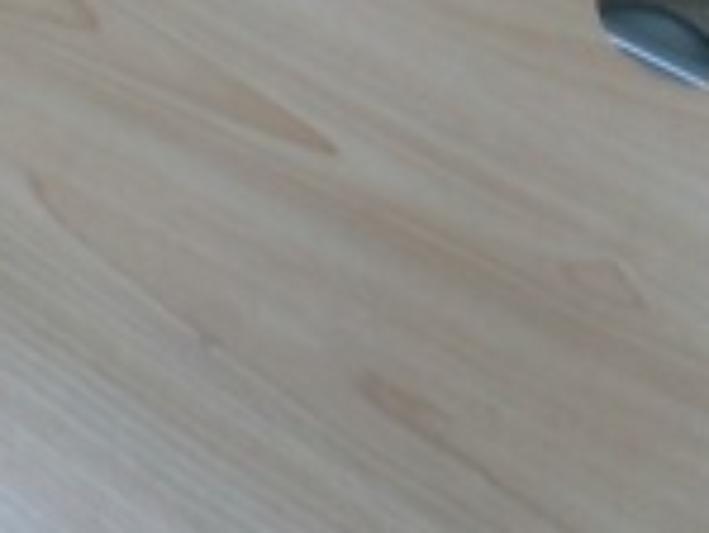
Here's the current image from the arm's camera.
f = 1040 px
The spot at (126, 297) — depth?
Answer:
23 centimeters
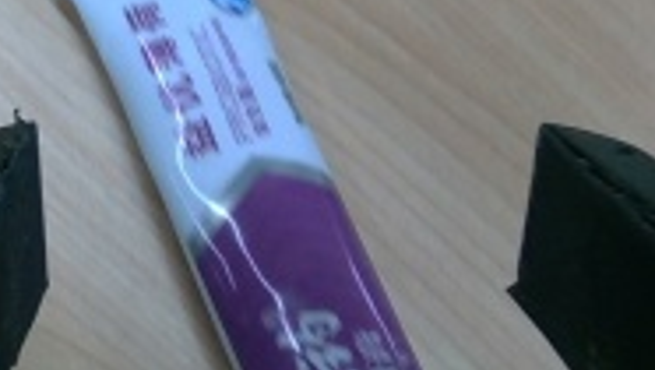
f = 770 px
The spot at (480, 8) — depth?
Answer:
21 centimeters
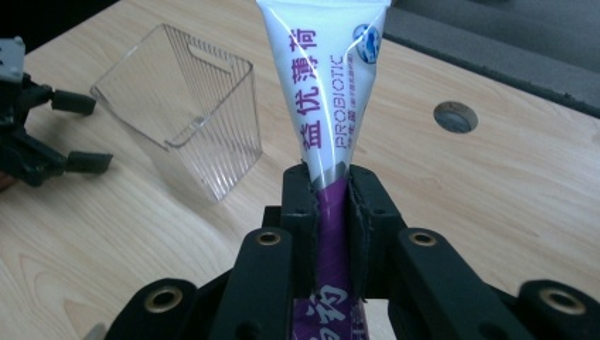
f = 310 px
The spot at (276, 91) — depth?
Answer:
39 centimeters
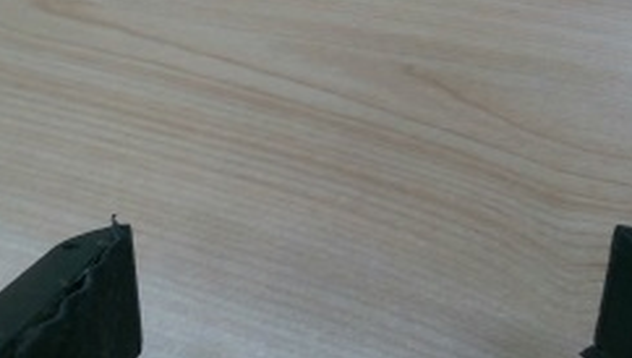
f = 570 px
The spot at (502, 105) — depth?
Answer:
15 centimeters
